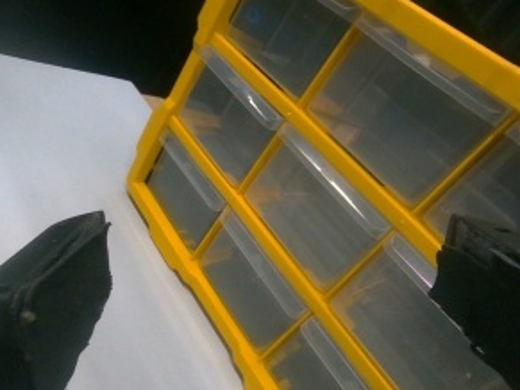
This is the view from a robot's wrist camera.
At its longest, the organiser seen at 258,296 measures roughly 0.109m.
